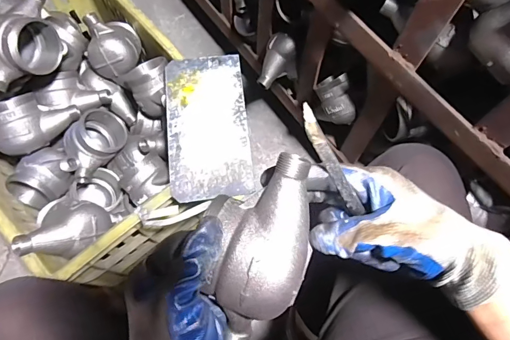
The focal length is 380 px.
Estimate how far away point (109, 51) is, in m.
0.655
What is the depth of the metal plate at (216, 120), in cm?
58.9
